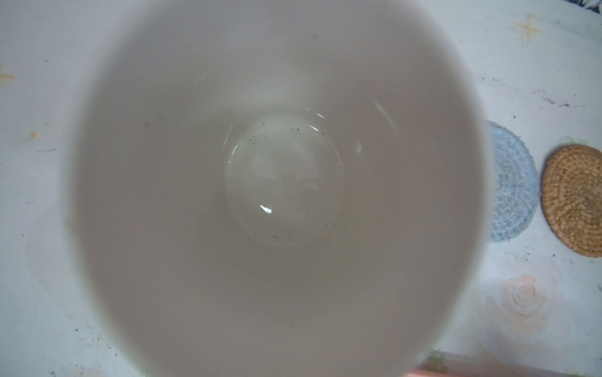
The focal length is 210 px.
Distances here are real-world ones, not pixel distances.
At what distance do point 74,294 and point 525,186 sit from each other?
401 millimetres

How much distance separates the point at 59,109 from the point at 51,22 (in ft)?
0.241

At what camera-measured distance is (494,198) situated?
20.1 cm

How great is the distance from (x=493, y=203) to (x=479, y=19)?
7.42 inches

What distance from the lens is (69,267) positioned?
160 mm

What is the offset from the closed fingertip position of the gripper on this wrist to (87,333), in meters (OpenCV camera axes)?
(-0.151, 0.054, 0.062)

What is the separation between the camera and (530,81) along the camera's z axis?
9.05 inches

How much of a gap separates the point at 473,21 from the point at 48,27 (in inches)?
16.17

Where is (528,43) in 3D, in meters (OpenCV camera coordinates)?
(0.263, -0.144, 0.236)

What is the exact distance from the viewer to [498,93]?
8.78 inches

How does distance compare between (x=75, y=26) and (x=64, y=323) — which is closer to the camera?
(x=64, y=323)

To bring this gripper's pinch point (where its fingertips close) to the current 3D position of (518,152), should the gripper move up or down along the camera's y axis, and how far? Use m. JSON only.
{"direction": "up", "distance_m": 0.078}

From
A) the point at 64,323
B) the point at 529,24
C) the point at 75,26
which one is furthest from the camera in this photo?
the point at 529,24

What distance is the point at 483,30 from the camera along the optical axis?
231 millimetres

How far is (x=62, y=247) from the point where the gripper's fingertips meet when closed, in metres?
0.187

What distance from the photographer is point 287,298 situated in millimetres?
78

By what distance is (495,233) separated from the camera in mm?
197

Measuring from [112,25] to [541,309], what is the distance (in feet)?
1.513

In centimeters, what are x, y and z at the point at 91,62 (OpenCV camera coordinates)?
(-17.1, -9.4, 17.9)

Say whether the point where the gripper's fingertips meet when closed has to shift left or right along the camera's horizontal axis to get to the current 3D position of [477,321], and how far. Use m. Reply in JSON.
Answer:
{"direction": "right", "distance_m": 0.168}

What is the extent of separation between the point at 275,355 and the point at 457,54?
29.6 centimetres

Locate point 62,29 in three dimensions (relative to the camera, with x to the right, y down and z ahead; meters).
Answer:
(-0.196, -0.121, 0.179)

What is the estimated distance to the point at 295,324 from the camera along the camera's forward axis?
7.4cm

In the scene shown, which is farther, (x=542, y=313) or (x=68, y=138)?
(x=542, y=313)

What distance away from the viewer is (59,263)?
159mm

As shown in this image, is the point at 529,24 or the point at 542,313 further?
the point at 529,24

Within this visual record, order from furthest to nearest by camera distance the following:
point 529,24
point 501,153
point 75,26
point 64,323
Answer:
1. point 529,24
2. point 501,153
3. point 75,26
4. point 64,323
